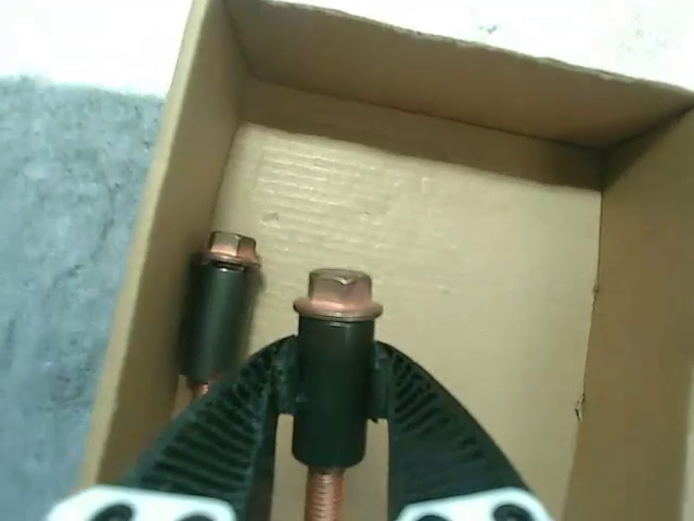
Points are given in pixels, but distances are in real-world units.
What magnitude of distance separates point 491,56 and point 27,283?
16.7cm

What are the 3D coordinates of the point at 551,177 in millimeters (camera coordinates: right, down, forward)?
(74, -32, 190)

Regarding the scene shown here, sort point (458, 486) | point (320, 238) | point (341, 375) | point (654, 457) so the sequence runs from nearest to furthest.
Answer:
point (458, 486), point (341, 375), point (654, 457), point (320, 238)

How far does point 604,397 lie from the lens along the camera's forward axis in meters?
0.17

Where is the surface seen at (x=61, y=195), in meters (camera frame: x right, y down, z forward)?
(-0.104, -0.023, 0.171)

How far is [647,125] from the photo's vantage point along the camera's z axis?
0.17m

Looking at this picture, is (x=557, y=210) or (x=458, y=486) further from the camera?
(x=557, y=210)

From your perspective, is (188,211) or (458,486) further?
(188,211)

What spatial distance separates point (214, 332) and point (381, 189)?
78mm

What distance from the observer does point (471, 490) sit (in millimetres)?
80

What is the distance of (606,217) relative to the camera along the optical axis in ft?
0.60

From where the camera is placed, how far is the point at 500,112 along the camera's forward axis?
175mm

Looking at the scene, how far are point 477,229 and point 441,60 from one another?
0.06m

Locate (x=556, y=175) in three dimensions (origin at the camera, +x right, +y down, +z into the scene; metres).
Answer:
(0.076, -0.033, 0.191)

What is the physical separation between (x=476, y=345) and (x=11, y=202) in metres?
0.17

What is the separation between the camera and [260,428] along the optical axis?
93mm

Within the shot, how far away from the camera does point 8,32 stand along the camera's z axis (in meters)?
0.18

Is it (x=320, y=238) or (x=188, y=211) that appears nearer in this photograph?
(x=188, y=211)

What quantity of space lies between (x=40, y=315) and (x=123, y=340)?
6.9 centimetres

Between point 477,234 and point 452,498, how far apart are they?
12.1cm

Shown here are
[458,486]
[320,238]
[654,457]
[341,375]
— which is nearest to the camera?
[458,486]

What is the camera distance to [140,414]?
0.14 metres

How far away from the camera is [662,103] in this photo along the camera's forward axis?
0.502 feet
